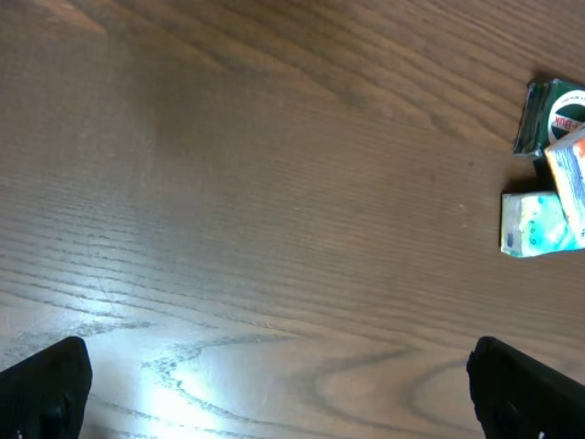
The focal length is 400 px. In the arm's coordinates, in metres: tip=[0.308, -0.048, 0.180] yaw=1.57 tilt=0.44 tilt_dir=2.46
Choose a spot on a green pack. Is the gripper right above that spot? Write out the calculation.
Green pack: at (563, 105)
Going straight down, the gripper lands at: (195, 237)
Gap right in the image ≈ 0.287 m
Gap up in the image ≈ 0.101 m
Image right, in the arm's axes = (cos(yaw), sin(yaw)) = (cos(1.57), sin(1.57)) = (0.001, 1.000)
Image up, in the arm's axes = (-sin(yaw), cos(yaw)) = (-1.000, 0.001)
Move = gap right × image right + gap up × image up = 0.287 × (0.001, 1.000) + 0.101 × (-1.000, 0.001) = (-0.101, 0.287) m
Goal = tip + move = (0.308, -0.048) + (-0.101, 0.287) = (0.207, 0.239) m
Length of the move = √((-0.101)² + 0.287²) = 0.304 m
Lined up (within 0.02 m)? 0.304 ≥ 0.02, so no
